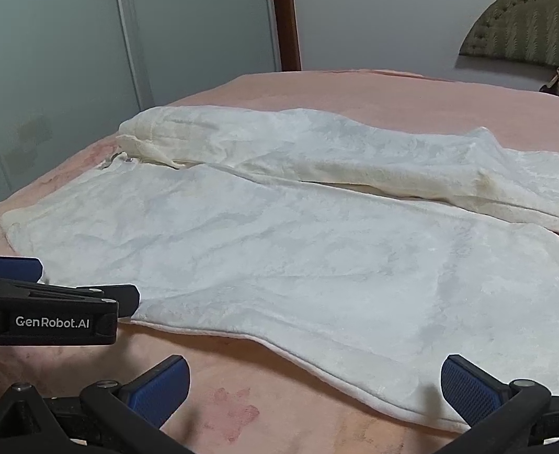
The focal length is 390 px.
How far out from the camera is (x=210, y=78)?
143.7 cm

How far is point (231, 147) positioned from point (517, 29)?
133.8cm

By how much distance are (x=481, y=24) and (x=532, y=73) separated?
0.277 meters

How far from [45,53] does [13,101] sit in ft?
0.529

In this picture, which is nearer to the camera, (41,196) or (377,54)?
(41,196)

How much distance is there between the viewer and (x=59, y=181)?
0.572 meters

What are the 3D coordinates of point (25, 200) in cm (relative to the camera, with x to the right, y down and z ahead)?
(-41.1, -5.4, 53.5)

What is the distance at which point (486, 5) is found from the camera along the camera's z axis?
1.205 metres

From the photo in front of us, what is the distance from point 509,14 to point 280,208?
1.411 meters

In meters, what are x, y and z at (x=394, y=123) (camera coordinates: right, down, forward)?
(0.181, -0.170, 0.595)

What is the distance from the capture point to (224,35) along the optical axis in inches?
56.66

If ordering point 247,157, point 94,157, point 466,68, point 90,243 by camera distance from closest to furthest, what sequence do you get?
1. point 90,243
2. point 247,157
3. point 94,157
4. point 466,68

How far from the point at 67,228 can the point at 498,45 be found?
1531 millimetres

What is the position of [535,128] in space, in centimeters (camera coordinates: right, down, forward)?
(41.0, -17.4, 52.4)

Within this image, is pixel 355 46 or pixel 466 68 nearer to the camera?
pixel 466 68

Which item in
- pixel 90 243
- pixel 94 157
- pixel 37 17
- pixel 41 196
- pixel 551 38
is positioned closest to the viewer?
pixel 90 243

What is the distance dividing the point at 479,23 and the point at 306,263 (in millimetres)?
1466

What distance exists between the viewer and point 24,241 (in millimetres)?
405

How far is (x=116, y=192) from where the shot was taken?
1.506ft

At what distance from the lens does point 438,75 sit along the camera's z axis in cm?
148.8

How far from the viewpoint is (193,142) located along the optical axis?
49.6cm

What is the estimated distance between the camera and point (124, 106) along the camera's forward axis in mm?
1149

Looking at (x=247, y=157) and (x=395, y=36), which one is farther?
(x=395, y=36)
